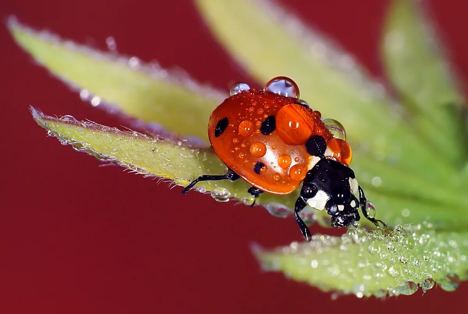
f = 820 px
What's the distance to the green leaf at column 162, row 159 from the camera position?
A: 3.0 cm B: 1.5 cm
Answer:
A: 3.0 cm
